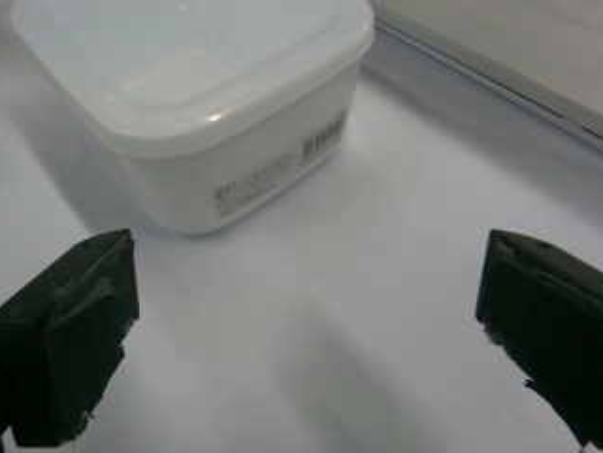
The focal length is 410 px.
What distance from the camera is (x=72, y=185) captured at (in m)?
0.186

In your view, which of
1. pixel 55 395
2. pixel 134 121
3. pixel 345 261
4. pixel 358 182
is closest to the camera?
pixel 55 395

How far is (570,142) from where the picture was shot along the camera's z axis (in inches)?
8.12

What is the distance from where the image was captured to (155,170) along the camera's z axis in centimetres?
12.8

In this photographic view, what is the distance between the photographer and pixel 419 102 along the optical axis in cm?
22.1

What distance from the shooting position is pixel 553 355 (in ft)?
0.243

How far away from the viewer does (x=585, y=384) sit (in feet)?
0.224

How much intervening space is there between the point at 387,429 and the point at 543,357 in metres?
0.074

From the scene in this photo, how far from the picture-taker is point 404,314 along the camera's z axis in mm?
157

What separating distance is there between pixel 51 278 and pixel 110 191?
127 millimetres

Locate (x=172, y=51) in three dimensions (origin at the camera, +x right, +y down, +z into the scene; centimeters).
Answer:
(-7.8, -10.5, 24.1)

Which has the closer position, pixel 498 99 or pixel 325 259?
pixel 325 259

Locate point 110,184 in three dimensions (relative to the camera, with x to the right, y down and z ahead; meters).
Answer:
(-0.090, -0.020, 0.187)

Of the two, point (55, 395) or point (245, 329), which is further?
point (245, 329)

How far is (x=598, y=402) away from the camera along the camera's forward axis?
6.6 centimetres

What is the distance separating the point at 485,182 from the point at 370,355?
99 mm

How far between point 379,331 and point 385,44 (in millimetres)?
178

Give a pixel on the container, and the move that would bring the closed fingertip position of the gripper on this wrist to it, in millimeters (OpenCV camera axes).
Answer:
[213, 104], offset (-27, -43, 9)
